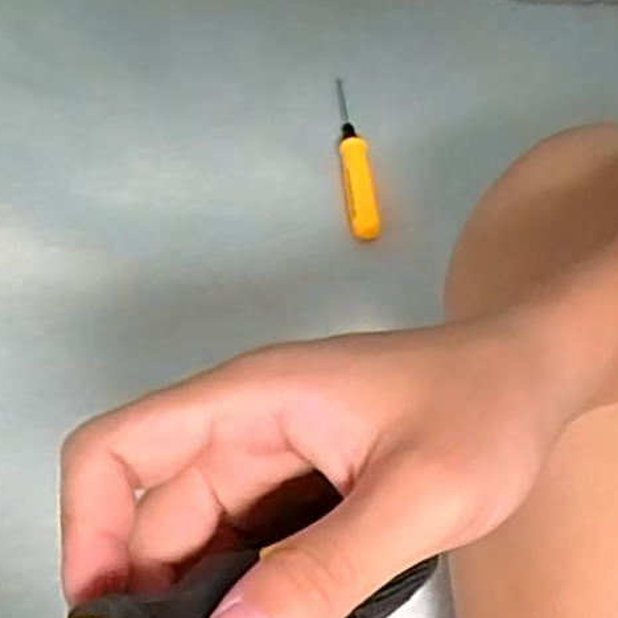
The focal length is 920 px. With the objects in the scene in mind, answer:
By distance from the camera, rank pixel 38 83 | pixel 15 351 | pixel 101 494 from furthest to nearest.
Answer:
pixel 38 83
pixel 15 351
pixel 101 494

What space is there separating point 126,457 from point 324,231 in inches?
13.13

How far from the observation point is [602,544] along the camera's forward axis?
0.30m

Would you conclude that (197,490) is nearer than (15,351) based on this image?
Yes

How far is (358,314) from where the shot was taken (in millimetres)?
474

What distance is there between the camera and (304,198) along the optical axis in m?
0.54

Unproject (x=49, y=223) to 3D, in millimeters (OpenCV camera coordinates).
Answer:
(-136, -43, 511)

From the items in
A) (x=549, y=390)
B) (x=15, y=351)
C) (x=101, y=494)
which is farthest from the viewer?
(x=15, y=351)

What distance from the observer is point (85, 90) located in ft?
1.91

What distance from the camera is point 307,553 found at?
18.4cm

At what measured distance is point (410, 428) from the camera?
0.648ft

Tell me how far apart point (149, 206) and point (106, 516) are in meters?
0.35

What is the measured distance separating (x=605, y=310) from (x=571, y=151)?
155 millimetres

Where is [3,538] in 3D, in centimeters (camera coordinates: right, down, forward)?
(-12.9, 9.8, 39.3)

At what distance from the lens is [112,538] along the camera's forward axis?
193 millimetres

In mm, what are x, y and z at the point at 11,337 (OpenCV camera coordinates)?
(-144, 15, 464)

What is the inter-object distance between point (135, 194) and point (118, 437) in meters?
0.35

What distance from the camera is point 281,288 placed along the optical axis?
48.3cm

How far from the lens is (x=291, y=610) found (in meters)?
0.18

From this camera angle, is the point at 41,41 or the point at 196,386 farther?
the point at 41,41

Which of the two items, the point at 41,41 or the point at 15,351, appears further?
the point at 41,41

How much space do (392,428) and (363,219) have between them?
0.31 m

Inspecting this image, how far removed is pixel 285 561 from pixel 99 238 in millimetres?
349
